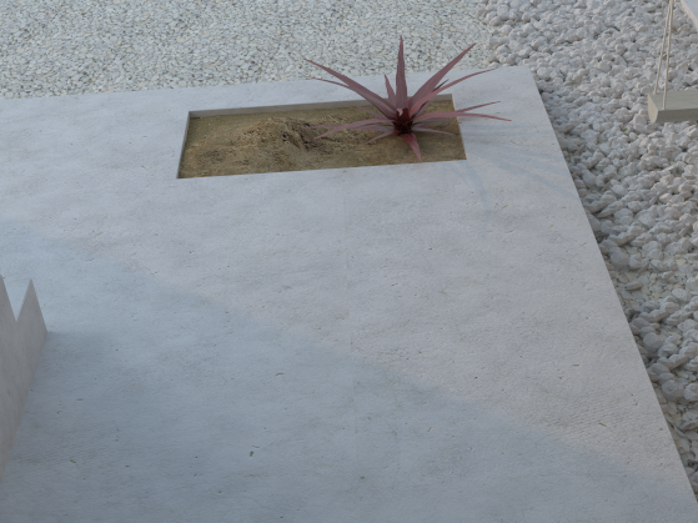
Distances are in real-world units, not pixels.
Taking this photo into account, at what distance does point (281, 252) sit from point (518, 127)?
44.7 inches

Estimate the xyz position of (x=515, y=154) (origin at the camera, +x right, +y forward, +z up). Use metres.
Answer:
(0.58, 3.93, 0.37)

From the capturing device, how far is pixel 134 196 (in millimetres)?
3837

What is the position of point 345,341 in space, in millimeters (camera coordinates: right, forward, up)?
(-10, 3058, -222)

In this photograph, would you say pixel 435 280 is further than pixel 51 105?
No

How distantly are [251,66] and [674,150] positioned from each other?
1920 millimetres

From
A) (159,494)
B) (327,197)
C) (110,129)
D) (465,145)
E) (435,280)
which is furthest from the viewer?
(110,129)

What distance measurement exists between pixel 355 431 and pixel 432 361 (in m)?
0.34

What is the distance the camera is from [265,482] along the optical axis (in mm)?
2598

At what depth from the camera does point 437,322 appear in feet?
10.2

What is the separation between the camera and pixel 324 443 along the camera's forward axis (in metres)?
2.70

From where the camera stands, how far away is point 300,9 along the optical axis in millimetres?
5569

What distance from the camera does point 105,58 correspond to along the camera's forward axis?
5191mm

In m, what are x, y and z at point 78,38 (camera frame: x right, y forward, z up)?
(-1.27, 5.42, 1.04)

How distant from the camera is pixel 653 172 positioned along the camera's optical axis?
3.91 meters

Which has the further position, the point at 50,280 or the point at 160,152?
the point at 160,152

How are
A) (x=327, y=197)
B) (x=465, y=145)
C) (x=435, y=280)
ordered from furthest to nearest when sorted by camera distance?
(x=465, y=145) → (x=327, y=197) → (x=435, y=280)

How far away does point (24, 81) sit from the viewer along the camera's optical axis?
5.02m

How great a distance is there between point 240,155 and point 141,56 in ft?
4.55

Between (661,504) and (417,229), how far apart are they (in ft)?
4.48

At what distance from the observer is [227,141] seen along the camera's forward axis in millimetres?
4123

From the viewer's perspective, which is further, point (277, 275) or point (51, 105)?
point (51, 105)

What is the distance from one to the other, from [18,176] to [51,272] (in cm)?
69
